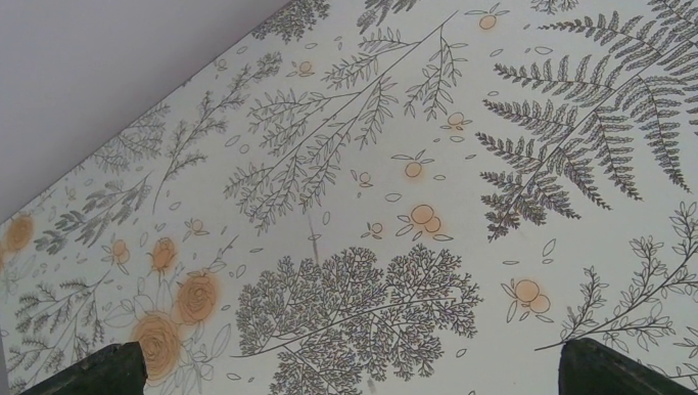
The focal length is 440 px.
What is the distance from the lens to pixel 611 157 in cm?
20.0

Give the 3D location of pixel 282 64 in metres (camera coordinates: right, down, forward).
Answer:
(-0.042, -0.083, 0.277)

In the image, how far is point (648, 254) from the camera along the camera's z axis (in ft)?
0.610

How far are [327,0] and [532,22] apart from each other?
123 millimetres

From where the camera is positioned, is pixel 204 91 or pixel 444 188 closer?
pixel 444 188

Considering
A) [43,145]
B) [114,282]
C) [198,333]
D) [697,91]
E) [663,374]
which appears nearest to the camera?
[663,374]

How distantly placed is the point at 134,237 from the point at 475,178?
216 mm

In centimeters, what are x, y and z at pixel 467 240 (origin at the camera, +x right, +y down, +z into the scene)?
(5.7, 2.1, 21.3)

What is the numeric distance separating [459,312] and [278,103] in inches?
6.27

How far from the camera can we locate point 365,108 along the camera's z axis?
249 mm

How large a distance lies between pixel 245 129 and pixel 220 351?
13.2 cm

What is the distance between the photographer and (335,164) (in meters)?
0.247

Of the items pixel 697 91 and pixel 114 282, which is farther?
pixel 114 282

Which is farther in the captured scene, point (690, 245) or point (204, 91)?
point (204, 91)

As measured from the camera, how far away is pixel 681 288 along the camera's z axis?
0.588 ft

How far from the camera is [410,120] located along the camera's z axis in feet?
0.781

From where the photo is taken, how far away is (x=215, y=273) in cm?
25.7

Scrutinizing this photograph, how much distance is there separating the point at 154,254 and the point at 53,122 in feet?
0.388

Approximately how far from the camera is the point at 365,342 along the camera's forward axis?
21.8cm

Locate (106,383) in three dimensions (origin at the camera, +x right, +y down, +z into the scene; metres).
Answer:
(-0.045, 0.035, 0.081)

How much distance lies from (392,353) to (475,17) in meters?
0.180

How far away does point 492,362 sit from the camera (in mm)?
196

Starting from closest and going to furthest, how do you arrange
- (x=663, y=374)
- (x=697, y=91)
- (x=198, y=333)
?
(x=663, y=374) → (x=697, y=91) → (x=198, y=333)
